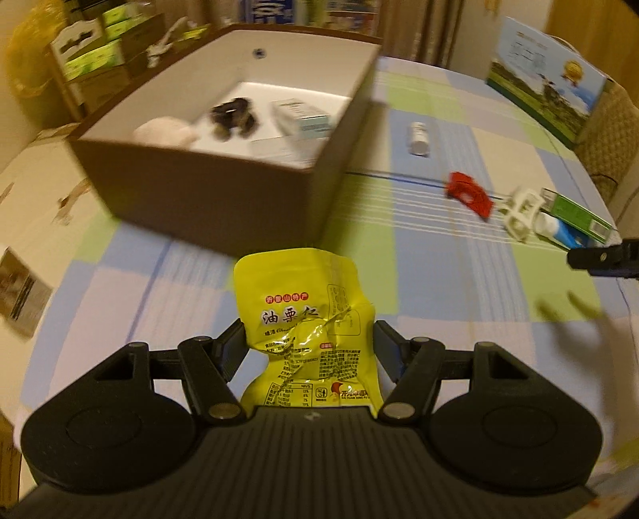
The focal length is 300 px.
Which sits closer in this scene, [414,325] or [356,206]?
[414,325]

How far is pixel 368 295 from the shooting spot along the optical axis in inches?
9.60

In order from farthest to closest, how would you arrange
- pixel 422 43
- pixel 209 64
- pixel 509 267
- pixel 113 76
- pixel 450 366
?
pixel 422 43 → pixel 113 76 → pixel 209 64 → pixel 509 267 → pixel 450 366

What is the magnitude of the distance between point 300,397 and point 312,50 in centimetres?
45.0

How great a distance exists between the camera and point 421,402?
0.06 metres

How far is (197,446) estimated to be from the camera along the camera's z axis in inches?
1.89

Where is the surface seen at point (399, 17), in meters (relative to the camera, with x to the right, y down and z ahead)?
(0.426, -1.152, 1.070)

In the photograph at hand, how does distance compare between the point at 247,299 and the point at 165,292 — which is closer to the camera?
the point at 247,299

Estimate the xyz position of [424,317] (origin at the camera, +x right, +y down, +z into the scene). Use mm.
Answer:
(93, 54, 232)

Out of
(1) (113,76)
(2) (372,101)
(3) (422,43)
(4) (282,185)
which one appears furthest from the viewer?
(3) (422,43)

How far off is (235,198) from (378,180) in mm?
191

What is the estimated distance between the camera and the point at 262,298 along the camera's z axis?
0.12 metres

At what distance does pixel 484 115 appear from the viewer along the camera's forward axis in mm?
448

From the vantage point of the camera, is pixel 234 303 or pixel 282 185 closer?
pixel 282 185

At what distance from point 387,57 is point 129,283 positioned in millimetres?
683

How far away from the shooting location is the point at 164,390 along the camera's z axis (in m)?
0.19

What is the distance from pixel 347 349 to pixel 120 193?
239 millimetres

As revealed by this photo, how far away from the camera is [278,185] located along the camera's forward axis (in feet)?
0.55

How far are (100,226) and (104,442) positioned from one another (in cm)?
31.1

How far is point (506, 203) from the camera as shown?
30.9 centimetres

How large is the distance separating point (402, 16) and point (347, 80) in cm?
116.3

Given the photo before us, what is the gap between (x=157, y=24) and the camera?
84.9 centimetres

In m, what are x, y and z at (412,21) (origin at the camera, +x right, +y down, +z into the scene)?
(0.477, -1.103, 1.041)
